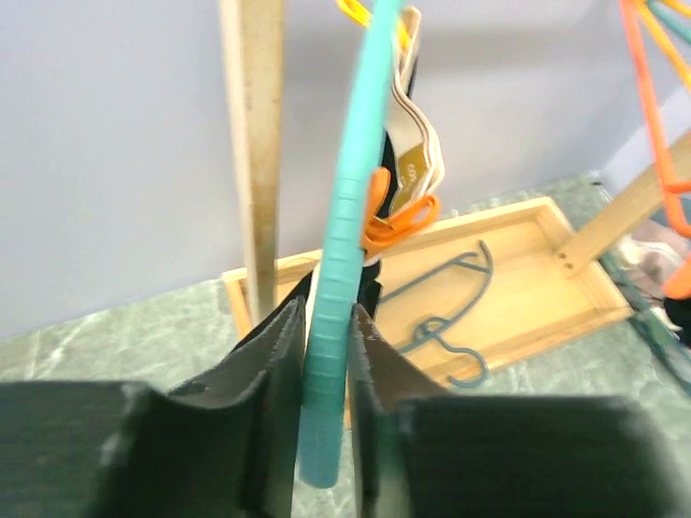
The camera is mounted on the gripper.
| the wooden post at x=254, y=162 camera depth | 8.7 inches |
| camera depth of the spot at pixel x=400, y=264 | 26.7 inches |
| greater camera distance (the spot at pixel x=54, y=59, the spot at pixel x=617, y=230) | The spot at pixel x=617, y=230 |
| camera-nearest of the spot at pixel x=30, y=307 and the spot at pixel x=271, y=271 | The spot at pixel x=271, y=271 |
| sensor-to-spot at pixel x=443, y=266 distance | 27.1 inches |
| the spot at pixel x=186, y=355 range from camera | 22.0 inches |
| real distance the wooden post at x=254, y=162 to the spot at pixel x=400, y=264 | 18.9 inches |
